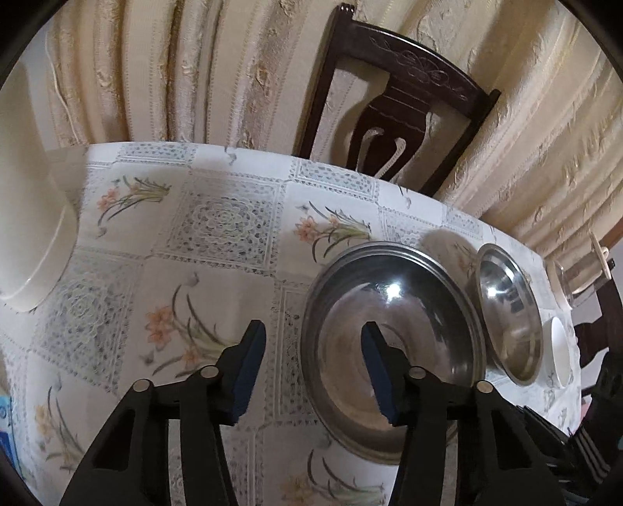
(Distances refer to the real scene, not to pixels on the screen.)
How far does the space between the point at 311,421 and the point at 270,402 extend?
1.21 inches

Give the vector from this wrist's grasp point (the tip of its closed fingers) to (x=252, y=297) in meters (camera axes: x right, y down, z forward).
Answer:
(-0.043, -0.011, 0.036)

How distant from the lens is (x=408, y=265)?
168 millimetres

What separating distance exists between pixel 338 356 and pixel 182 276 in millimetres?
125

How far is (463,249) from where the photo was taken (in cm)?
27.8

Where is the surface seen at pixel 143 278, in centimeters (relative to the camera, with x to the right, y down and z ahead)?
(-12.5, 1.1, 14.6)

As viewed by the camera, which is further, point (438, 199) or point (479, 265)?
point (438, 199)

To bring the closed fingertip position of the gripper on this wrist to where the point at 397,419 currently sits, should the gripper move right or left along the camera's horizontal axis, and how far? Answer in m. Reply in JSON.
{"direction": "right", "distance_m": 0.028}

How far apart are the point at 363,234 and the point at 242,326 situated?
144 millimetres

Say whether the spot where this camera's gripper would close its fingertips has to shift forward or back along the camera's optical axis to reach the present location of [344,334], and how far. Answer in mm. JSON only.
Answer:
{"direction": "forward", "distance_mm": 28}

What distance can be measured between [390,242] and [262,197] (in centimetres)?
12.3

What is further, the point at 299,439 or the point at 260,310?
the point at 260,310

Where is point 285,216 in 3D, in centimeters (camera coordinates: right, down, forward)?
(-2.4, -4.2, 21.2)

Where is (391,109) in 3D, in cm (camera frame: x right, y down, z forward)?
(17.0, -33.2, 41.8)

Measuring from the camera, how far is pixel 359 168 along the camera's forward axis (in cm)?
56.0

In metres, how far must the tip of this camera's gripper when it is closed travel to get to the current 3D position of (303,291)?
0.052

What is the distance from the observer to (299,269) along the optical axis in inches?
7.45

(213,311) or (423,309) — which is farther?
(423,309)

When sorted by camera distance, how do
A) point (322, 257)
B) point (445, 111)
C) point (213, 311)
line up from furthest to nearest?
point (445, 111) → point (322, 257) → point (213, 311)

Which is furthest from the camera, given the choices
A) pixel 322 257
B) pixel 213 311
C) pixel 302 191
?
pixel 302 191

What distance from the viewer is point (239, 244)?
0.185 meters

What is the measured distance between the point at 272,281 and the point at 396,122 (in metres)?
0.472

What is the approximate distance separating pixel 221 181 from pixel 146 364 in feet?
0.563

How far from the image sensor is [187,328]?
14.2 cm

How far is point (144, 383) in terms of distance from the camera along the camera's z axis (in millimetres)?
62

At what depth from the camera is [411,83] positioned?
1.180 ft

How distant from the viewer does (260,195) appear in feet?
0.705
